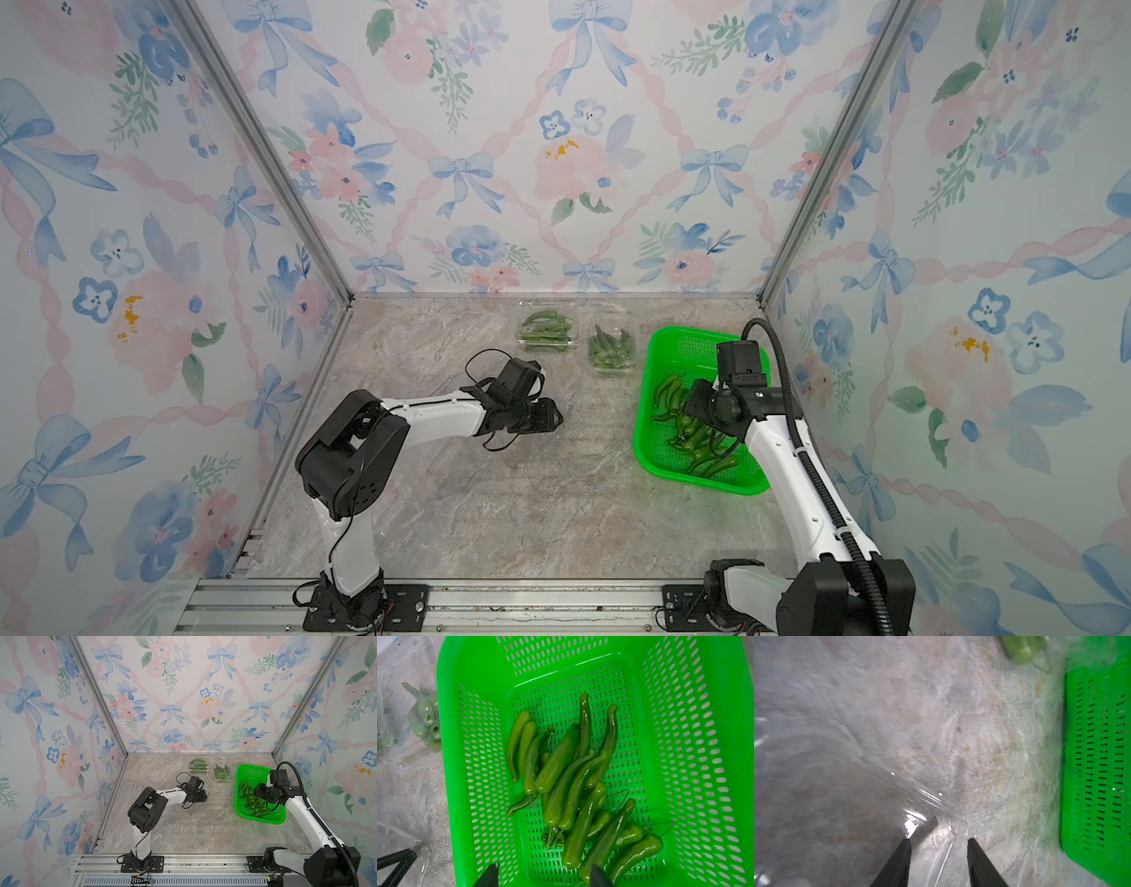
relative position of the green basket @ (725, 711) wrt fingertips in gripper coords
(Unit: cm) right: 13.4; up: 7.7; forward: 7.1
